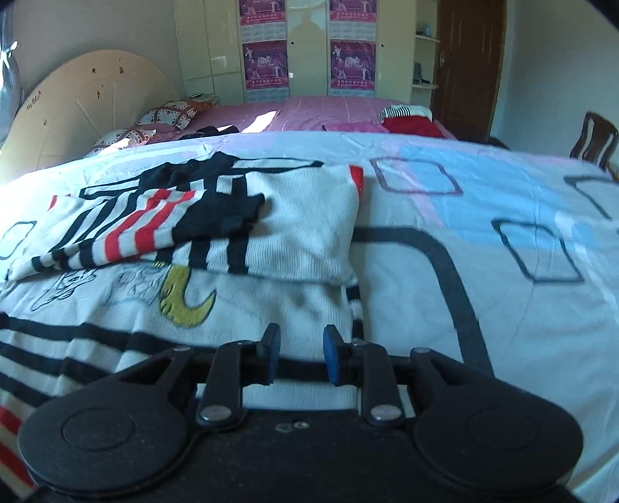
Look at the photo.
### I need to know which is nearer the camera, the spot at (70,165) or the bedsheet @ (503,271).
The bedsheet @ (503,271), it seems.

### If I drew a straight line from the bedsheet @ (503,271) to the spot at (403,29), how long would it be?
Just about 254.1 cm.

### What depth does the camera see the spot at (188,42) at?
184.7 cm or so.

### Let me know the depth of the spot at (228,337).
18.5 cm.

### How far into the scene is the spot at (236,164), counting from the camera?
That's 37.1 cm.

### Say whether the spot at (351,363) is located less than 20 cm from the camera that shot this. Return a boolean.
true

